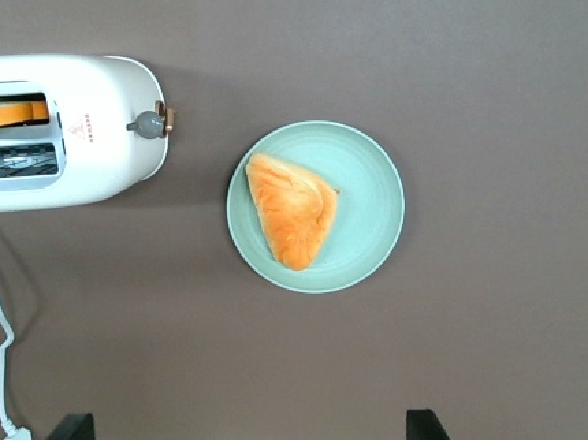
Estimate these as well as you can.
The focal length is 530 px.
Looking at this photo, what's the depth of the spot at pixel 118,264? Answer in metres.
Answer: Roughly 0.634 m from the viewpoint.
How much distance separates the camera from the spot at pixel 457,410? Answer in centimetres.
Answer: 68.2 cm or so.
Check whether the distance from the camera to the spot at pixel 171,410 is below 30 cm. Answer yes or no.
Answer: No
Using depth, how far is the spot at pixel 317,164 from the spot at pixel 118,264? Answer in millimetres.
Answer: 268 mm or so.
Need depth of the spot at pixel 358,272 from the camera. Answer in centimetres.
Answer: Roughly 62.2 cm from the viewpoint.
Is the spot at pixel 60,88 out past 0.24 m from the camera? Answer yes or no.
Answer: Yes
